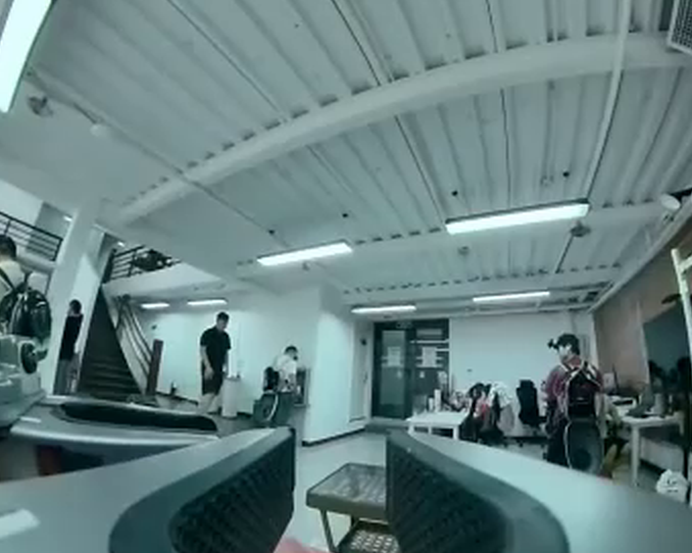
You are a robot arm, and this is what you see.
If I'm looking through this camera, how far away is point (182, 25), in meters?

~1.31 metres

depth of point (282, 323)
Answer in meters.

~4.97 metres

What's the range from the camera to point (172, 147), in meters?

~2.28 metres

